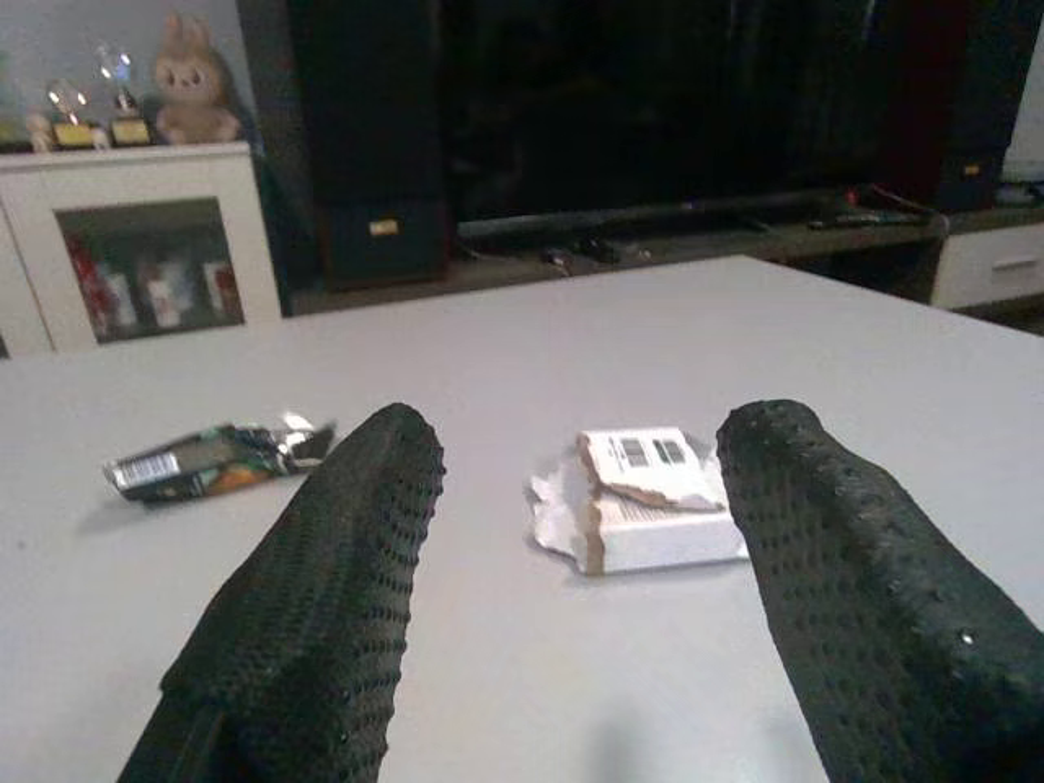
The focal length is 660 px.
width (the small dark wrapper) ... 0.037 meters.
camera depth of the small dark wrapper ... 0.382 meters.
